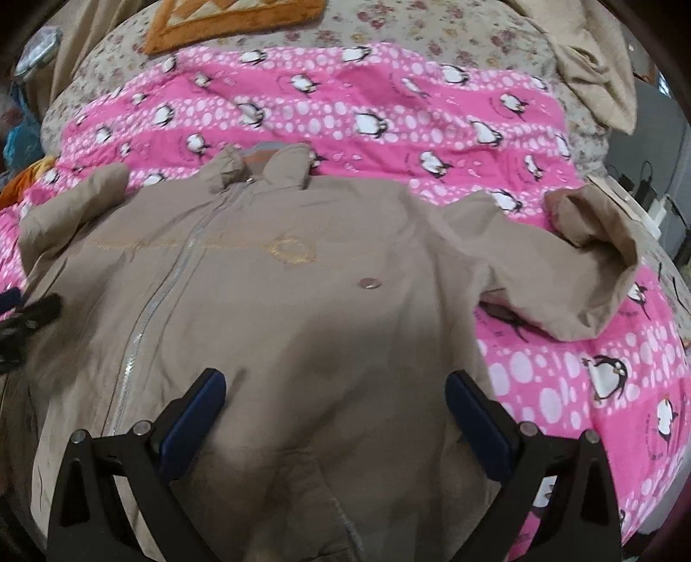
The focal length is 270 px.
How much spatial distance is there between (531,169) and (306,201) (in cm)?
36.1

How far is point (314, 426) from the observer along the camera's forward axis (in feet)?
0.36

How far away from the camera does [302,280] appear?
6.86 inches

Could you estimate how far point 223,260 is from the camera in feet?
0.60

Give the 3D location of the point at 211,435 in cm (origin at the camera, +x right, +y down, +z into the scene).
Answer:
(-5.7, 6.5, 10.0)

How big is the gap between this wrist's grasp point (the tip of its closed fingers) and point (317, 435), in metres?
0.04

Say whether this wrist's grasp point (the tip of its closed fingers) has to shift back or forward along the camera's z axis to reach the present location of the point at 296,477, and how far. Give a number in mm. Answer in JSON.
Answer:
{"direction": "back", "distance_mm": 38}

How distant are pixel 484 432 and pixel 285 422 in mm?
84

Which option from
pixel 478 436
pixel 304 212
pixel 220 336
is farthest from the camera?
pixel 304 212

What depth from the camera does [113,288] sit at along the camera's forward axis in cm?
15.6

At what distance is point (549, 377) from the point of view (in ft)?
0.41

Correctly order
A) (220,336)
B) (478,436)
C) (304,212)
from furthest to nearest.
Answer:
(304,212) → (220,336) → (478,436)

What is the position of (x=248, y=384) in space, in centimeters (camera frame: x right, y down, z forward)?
(-4.2, 4.4, 12.1)

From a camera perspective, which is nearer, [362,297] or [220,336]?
[220,336]

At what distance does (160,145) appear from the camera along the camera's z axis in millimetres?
335

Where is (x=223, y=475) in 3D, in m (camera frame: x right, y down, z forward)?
(-0.048, 0.078, 0.088)

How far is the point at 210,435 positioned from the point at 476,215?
0.29 meters

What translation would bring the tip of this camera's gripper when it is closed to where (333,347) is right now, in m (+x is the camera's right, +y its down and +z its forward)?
(-0.001, -0.009, 0.009)

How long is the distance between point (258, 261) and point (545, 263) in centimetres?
27.1

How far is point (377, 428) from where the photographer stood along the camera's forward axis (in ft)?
0.35

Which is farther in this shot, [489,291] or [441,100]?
[441,100]

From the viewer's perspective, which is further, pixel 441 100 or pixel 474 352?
pixel 441 100

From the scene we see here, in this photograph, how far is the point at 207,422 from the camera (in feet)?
0.28

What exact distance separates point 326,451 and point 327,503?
2.4cm

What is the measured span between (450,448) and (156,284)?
20.8cm

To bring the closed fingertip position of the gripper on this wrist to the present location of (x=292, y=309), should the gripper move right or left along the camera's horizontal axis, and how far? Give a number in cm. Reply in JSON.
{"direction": "left", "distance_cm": 2.6}

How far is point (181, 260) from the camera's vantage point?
18.0 cm
